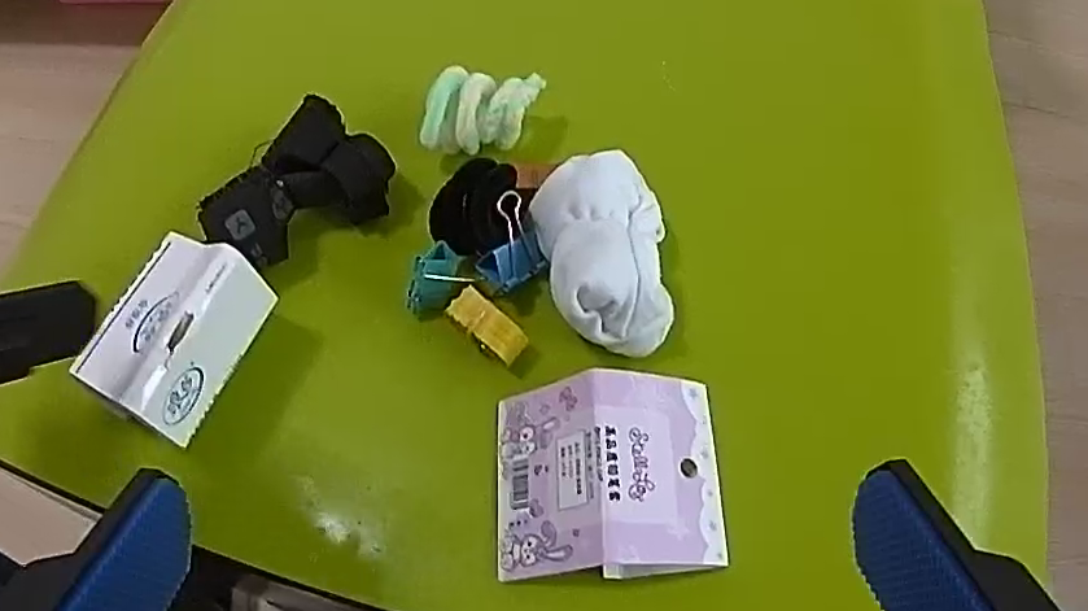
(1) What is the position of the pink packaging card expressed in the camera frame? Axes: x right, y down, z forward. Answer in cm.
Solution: (2.8, 6.7, 23.1)
